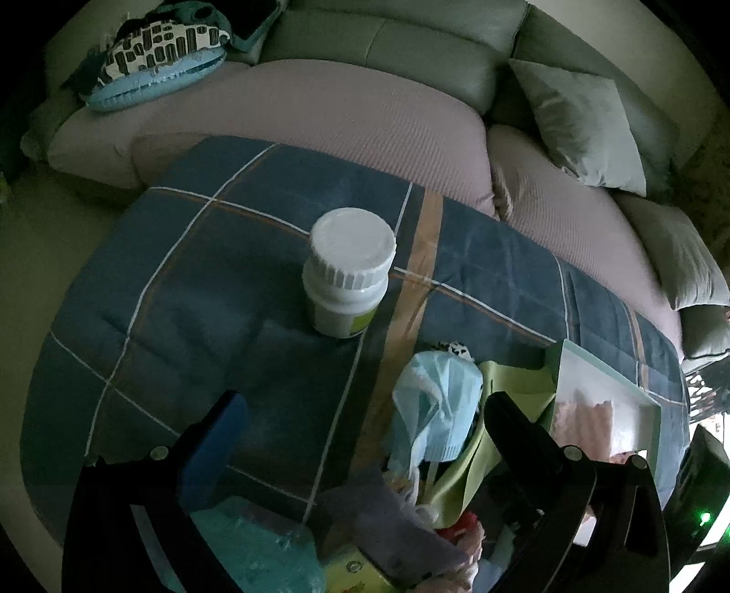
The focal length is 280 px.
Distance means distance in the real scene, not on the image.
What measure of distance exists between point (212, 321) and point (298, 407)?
0.100 m

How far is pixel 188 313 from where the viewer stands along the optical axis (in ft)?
0.670

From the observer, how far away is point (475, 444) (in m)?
0.178

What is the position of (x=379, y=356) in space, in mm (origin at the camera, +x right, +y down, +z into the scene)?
(13, 35, 226)

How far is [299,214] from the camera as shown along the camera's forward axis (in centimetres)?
27.0

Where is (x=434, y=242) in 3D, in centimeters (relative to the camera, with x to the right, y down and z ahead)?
(7.5, -7.5, 28.4)

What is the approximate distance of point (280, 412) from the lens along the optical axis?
0.193 metres

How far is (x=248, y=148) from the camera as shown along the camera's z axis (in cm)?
31.4

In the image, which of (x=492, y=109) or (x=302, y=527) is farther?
(x=492, y=109)

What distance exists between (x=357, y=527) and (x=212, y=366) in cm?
16.0

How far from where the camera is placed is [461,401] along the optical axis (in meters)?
0.171

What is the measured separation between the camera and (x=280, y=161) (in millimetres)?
308

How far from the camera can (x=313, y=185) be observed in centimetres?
29.6

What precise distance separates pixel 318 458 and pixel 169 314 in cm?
17.1

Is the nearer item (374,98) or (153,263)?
(153,263)

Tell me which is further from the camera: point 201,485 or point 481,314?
point 481,314

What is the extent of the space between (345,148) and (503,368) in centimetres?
35.6
